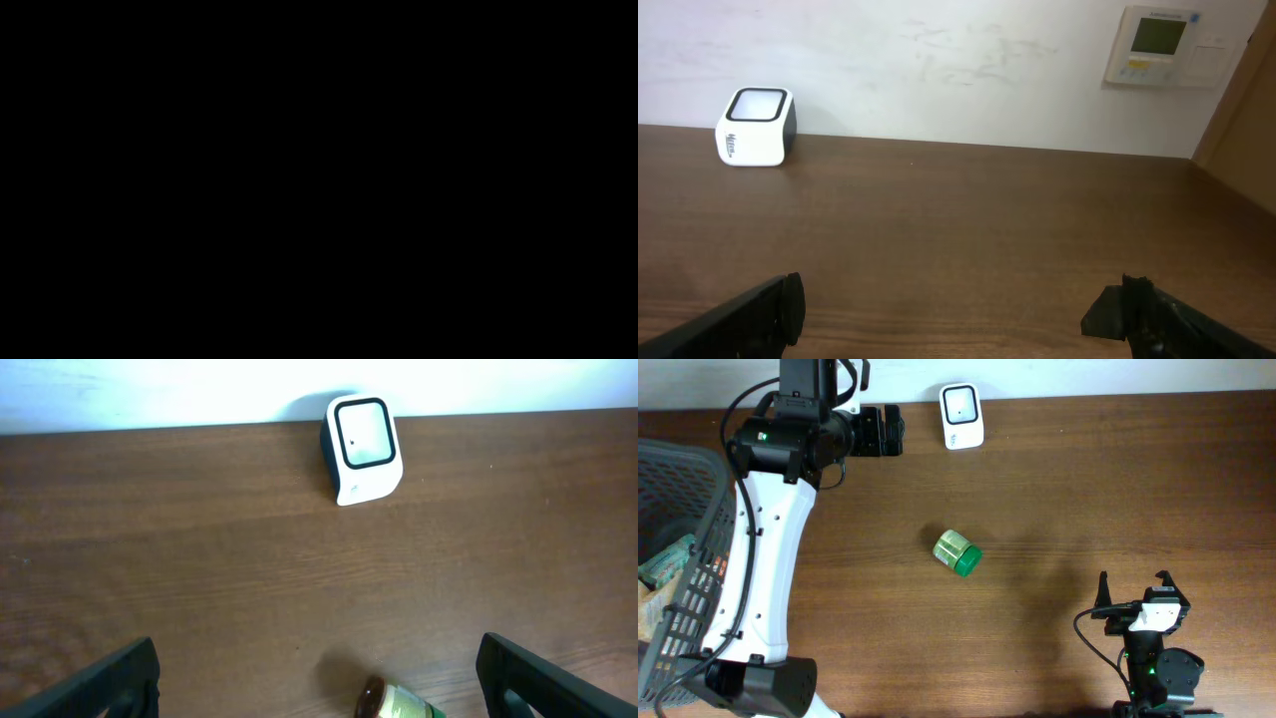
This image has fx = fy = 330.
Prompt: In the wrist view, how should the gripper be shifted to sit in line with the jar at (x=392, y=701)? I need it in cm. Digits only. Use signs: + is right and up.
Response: (+7.8, -23.3)

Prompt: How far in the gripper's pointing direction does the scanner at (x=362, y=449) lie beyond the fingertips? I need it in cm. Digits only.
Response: 34.8

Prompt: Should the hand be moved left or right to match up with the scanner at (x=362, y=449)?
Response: right

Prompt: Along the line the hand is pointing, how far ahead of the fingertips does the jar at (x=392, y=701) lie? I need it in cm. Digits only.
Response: 16.1

